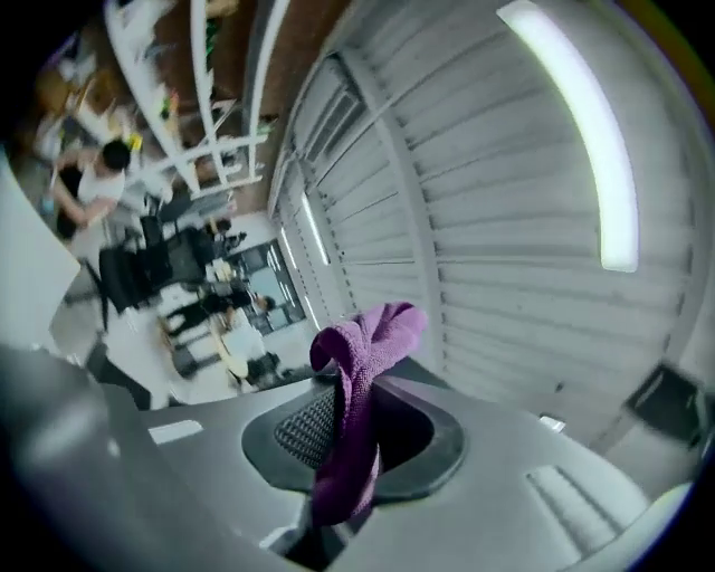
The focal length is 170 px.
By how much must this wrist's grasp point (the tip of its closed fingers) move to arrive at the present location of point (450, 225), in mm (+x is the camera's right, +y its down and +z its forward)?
(768, -568, 1128)

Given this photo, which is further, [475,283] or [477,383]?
[477,383]

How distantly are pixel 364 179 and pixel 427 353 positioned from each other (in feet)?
6.891

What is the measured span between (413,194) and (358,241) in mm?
1217

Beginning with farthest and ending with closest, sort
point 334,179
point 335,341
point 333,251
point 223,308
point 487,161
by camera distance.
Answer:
point 333,251
point 334,179
point 223,308
point 487,161
point 335,341

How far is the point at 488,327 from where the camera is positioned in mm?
1233

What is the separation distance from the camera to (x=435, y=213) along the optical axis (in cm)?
130.1

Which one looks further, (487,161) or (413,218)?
(413,218)

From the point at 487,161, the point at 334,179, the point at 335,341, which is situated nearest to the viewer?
the point at 335,341

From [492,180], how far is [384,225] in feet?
3.804

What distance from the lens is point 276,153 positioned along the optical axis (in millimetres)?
2368

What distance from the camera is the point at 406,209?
1312mm

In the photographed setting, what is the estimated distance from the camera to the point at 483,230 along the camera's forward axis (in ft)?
3.406

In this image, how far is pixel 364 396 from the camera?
91mm

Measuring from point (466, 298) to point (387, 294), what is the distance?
1080 millimetres

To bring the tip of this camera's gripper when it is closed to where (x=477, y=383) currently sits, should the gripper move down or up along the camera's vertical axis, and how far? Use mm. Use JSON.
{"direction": "down", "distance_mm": 980}

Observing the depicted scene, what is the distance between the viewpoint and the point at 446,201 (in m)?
1.177

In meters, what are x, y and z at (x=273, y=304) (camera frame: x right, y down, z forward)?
(-1.164, 0.226, 2.189)

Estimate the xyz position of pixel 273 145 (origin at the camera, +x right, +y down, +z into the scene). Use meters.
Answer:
(-1.391, -2.350, 2.131)

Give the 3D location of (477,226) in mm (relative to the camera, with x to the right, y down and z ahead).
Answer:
(887, -458, 1058)

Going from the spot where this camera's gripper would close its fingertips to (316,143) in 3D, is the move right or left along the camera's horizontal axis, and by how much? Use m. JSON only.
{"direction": "left", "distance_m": 0.489}

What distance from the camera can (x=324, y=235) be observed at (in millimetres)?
2845

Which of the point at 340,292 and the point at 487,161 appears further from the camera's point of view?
the point at 340,292

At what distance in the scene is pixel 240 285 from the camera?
73.23 inches

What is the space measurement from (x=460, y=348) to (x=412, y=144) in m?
1.984

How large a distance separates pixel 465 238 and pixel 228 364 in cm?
277.7

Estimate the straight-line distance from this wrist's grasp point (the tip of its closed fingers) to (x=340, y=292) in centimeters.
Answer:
302.2
